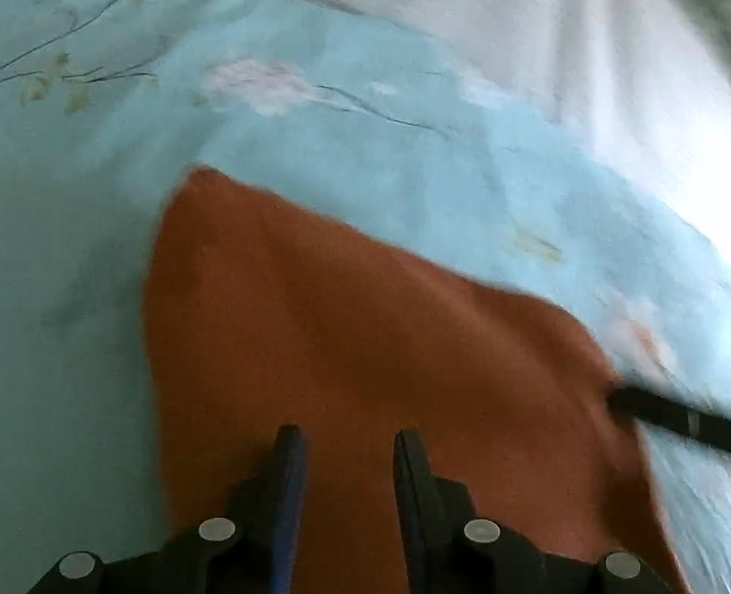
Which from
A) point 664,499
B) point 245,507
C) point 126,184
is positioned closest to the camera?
point 245,507

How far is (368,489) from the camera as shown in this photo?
144mm

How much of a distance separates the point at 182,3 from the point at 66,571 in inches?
14.82

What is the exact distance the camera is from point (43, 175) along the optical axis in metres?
0.180

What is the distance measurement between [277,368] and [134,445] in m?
0.058

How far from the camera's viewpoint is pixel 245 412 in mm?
142

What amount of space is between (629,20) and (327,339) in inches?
20.45

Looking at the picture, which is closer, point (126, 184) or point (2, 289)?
point (2, 289)

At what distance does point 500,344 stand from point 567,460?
6.3cm

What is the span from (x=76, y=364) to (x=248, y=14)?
31.0cm

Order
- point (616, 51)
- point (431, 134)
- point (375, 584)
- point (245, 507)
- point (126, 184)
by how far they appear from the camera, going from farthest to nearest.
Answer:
1. point (616, 51)
2. point (431, 134)
3. point (126, 184)
4. point (375, 584)
5. point (245, 507)

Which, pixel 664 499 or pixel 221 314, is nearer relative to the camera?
pixel 221 314

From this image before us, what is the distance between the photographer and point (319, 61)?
33.4cm

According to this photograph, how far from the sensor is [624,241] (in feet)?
1.475

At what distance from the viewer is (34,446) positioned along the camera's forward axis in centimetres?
12.1

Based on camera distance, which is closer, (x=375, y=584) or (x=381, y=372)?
(x=375, y=584)

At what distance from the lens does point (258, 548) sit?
72 mm

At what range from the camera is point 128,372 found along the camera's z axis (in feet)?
0.506

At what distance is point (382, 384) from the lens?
0.567ft

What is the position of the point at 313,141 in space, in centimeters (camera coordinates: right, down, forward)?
(-3.3, -9.9, 28.7)

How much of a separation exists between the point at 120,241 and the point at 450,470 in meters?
0.166

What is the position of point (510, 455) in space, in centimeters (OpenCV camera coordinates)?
(6.1, 6.5, 18.2)

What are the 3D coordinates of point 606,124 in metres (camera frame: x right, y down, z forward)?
(0.308, -0.223, 0.516)
